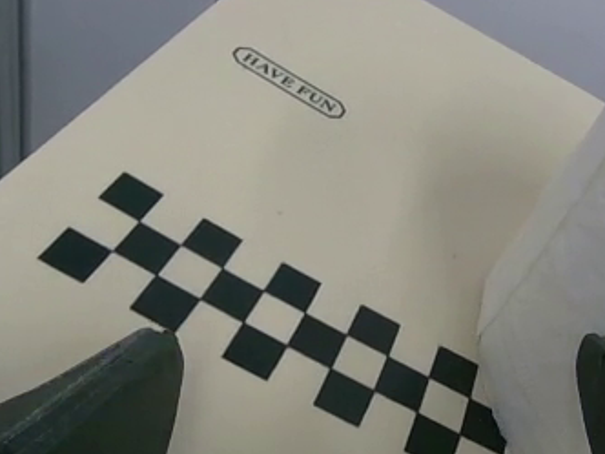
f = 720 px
point (x=553, y=232) z distance from camera: 15.8cm.
point (x=405, y=285) distance from lens: 20.3cm.
depth reading for point (x=472, y=345): 19.5cm.
depth to point (x=345, y=48): 26.6cm.
